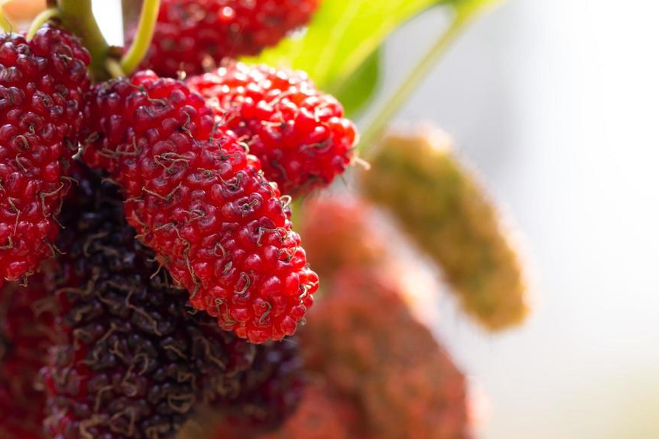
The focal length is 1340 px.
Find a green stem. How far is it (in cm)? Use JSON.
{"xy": [409, 86], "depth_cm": 16.6}
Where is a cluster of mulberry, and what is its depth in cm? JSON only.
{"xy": [114, 230], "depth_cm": 11.9}
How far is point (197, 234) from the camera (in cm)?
10.8
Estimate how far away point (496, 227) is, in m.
0.20
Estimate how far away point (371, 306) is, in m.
0.18
